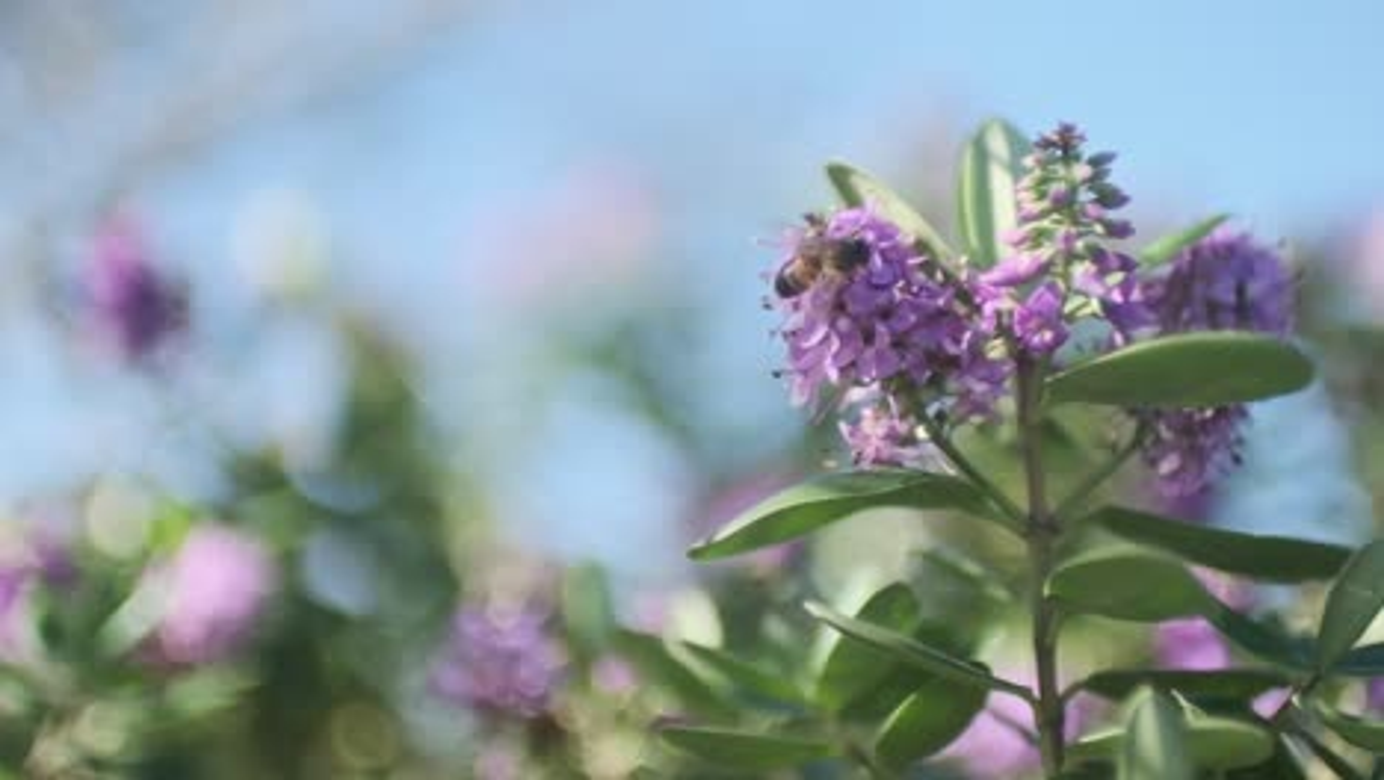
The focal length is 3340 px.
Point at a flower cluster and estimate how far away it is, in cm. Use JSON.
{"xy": [1012, 314], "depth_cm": 48.4}
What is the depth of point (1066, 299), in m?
0.49
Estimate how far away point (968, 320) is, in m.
0.49
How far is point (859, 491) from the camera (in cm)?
47.7
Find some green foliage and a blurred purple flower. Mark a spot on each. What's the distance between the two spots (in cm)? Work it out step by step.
Green foliage: at (835, 506), depth ~ 48.1 cm
Blurred purple flower: at (1213, 305), depth ~ 52.6 cm
Offset in the image plane ~ 6.8 cm
Depth offset = 52.6 - 48.1 = 4.5 cm
Distance = sqrt(offset in the image plane**2 + depth offset**2) = sqrt(6.8**2 + 4.5**2) = 8.2 cm
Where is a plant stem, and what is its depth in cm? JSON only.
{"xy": [974, 474], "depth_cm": 48.7}
